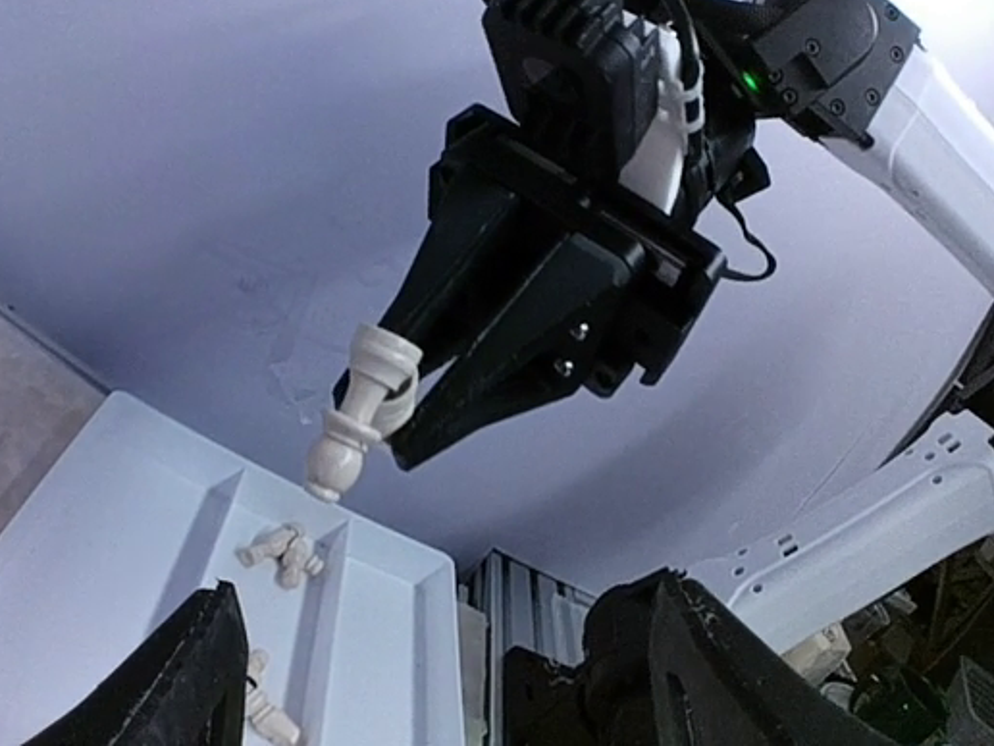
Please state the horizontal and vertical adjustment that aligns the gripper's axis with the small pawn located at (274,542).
It's 10.7cm left and 24.7cm down.

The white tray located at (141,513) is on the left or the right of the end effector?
Left for the white tray located at (141,513).

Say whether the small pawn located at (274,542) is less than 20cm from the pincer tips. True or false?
false

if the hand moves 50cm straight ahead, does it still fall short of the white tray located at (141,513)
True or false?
false

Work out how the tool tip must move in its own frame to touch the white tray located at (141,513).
It's 18.3cm left, 20.6cm down and 21.6cm forward.

